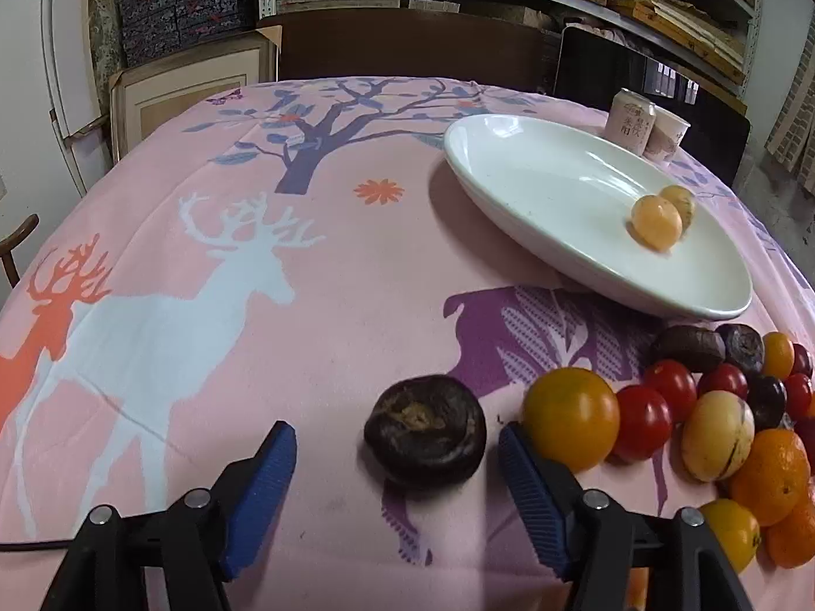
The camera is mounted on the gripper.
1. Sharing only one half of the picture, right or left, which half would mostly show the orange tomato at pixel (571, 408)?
right
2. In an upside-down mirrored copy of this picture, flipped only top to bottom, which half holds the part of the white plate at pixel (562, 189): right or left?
right
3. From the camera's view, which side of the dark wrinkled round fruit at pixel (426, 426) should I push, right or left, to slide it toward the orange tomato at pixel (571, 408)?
left
